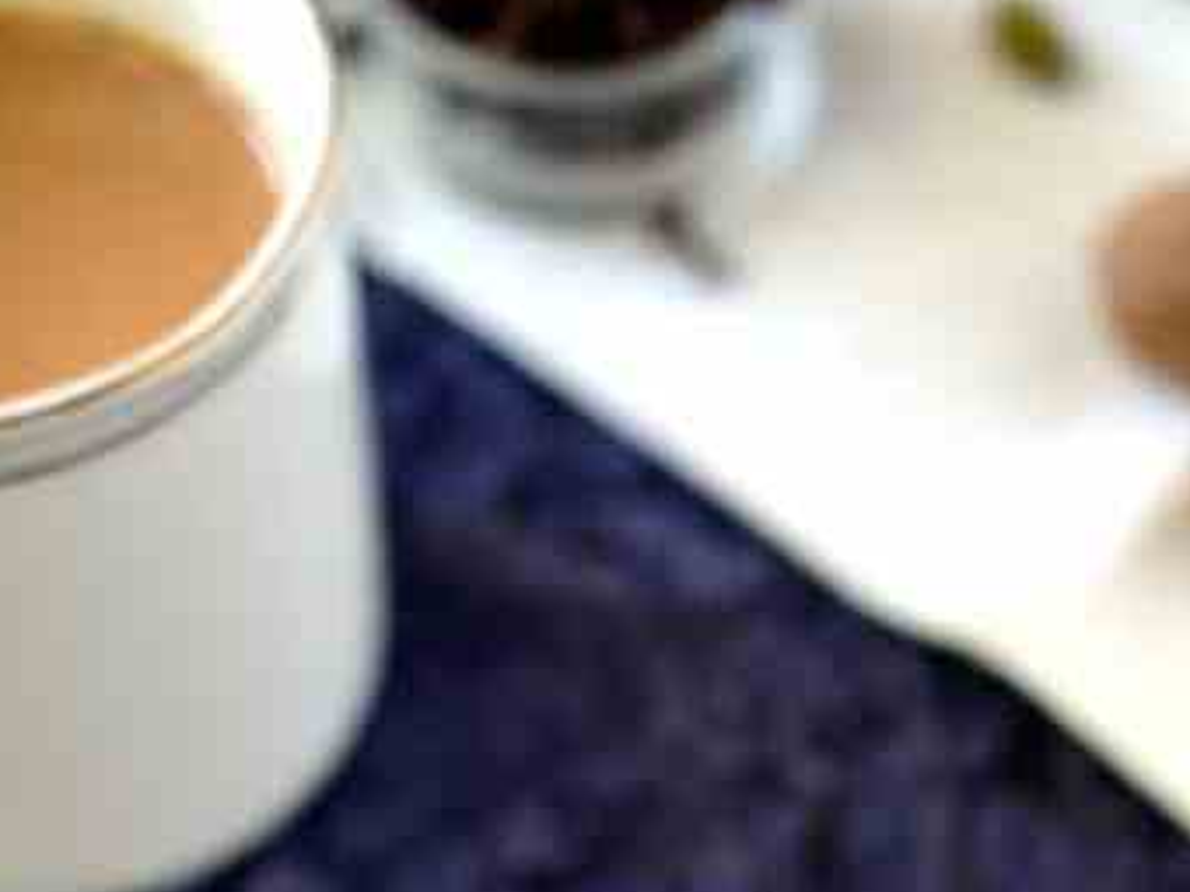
1. Say the depth of the blurred glass container near x=593, y=106.
(A) 23.9 centimetres
(B) 47.9 centimetres
(B)
